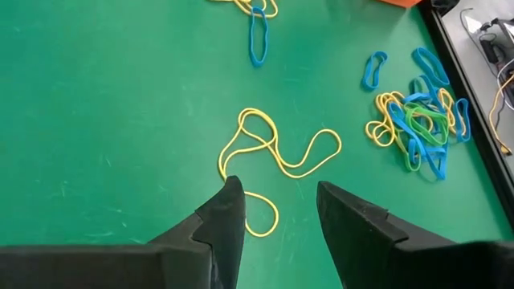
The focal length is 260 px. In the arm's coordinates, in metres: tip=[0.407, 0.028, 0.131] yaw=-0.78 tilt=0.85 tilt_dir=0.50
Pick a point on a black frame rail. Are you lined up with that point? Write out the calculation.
Black frame rail: pixel (499, 171)
Where the gripper would land, going straight down: (224, 230)
Gap right in the picture ≈ 0.375 m
Gap up in the picture ≈ 0.091 m
Picture right, in the arm's axes = (cos(yaw), sin(yaw)) = (cos(-0.78), sin(-0.78)) = (0.711, -0.703)
Picture up, in the arm's axes = (-sin(yaw), cos(yaw)) = (0.703, 0.711)
Move = gap right × picture right + gap up × picture up = 0.375 × (0.711, -0.703) + 0.091 × (0.703, 0.711) = (0.331, -0.199) m
New position = tip + move = (0.407, 0.028) + (0.331, -0.199) = (0.738, -0.171) m
Length of the move = √(0.331² + (-0.199)²) = 0.386 m
Lined up (within 0.02 m)? 0.386 ≥ 0.02, so no
